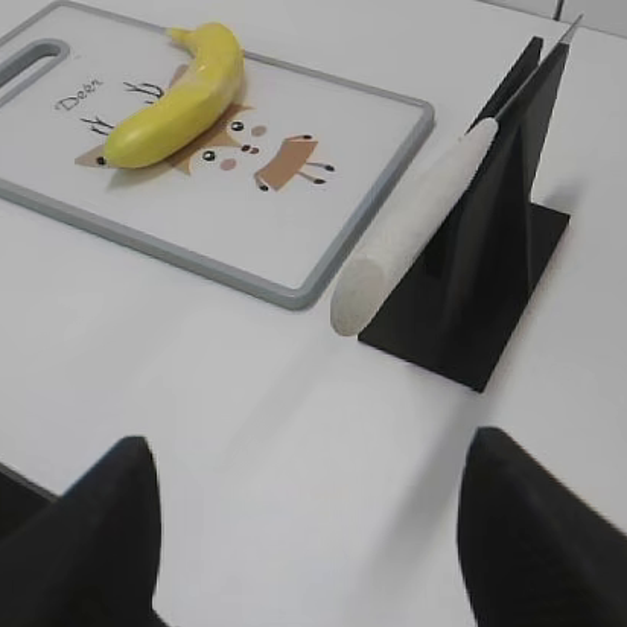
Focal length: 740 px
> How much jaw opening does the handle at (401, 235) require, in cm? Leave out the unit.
1.9
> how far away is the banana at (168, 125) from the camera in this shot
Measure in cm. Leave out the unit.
50.0
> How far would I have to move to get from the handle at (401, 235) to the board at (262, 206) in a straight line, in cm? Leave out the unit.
23.5
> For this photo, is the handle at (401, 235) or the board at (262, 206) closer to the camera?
handle
